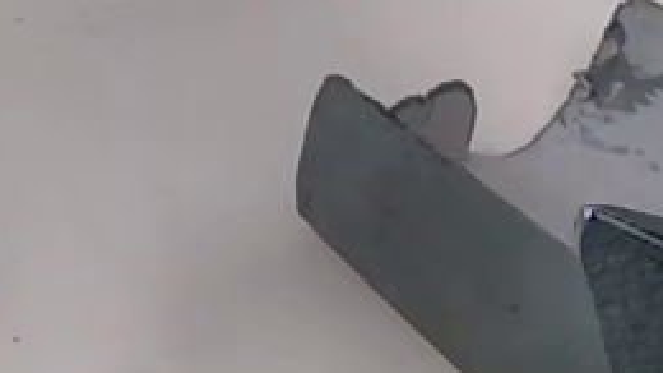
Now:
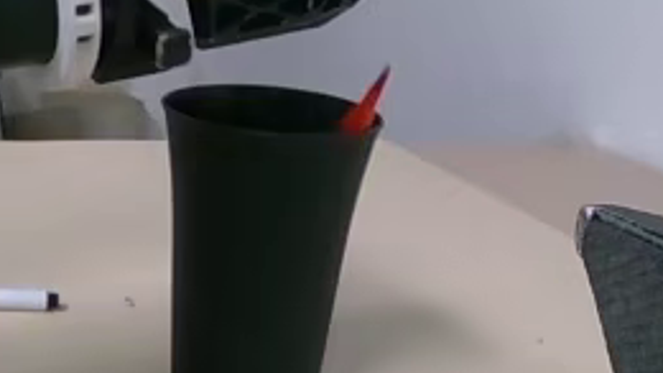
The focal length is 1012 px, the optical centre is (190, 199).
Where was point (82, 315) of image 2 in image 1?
out of view
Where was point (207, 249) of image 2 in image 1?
out of view
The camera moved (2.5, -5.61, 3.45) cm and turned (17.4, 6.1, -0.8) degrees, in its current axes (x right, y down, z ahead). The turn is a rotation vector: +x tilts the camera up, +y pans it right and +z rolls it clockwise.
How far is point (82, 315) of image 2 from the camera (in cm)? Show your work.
In image 1: out of view, so can't triangulate
Depth ≈ 45.5 cm
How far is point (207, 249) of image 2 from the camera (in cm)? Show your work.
In image 1: out of view, so can't triangulate
Depth ≈ 36.1 cm
